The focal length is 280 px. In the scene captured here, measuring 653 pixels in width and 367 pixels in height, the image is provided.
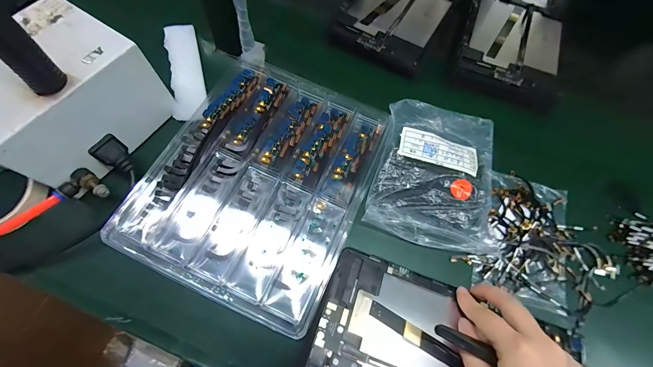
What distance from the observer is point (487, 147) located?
1.165ft

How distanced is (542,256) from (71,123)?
1.667 feet

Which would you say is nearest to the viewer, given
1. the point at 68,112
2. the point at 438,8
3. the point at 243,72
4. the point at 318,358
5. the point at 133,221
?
the point at 318,358

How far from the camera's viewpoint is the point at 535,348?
8.11 inches

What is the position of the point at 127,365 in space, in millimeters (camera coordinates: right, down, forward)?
(-527, 482, 749)

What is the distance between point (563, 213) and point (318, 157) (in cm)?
30.1

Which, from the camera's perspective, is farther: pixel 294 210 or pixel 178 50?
pixel 178 50

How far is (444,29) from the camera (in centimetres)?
43.1

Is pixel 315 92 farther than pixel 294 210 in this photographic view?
Yes

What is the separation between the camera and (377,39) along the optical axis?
1.352 ft

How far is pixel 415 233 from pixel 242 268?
0.189m

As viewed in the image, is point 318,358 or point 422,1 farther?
point 422,1

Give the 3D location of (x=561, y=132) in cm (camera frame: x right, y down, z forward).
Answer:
(32.0, -6.9, 38.6)

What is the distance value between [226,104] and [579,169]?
17.95 inches

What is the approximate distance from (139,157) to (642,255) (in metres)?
0.608

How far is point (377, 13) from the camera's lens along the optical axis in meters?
0.435

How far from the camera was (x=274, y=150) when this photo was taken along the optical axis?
0.335 meters

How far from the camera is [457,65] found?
1.338ft

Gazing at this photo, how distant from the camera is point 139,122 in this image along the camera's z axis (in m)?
0.333

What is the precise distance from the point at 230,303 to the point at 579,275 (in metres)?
0.375

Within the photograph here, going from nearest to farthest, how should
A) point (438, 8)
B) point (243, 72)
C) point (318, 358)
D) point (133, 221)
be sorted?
point (318, 358), point (133, 221), point (243, 72), point (438, 8)

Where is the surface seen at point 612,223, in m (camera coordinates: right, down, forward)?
(0.342, 0.048, 0.339)

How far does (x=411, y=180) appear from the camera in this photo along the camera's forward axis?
13.06 inches
